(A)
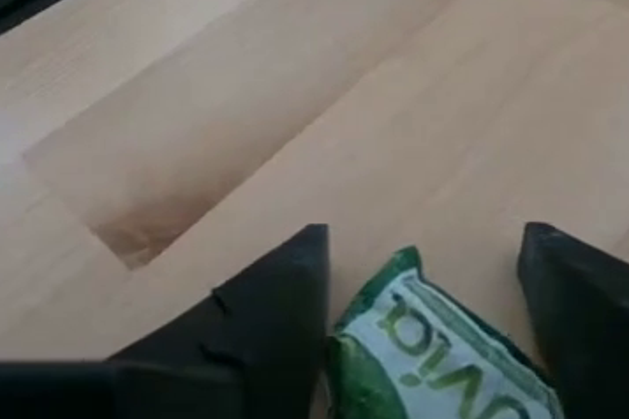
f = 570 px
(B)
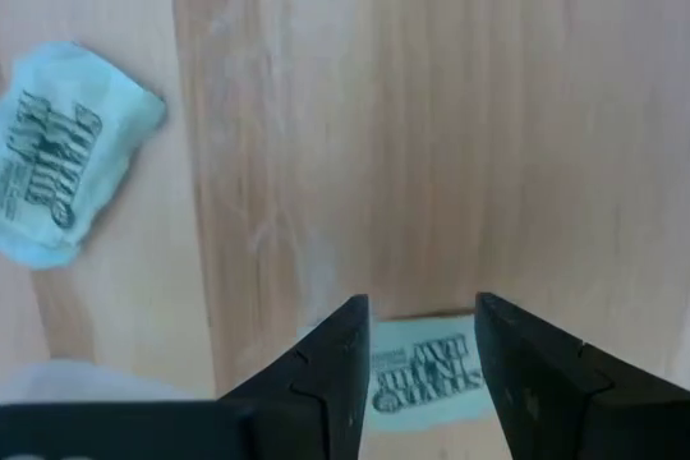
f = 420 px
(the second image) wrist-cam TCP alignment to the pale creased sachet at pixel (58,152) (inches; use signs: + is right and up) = -3.4, 1.6
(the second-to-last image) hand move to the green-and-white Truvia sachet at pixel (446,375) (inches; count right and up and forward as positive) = 0.1, -0.5, -0.8
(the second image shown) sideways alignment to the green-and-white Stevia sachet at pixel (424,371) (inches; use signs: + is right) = 0.1
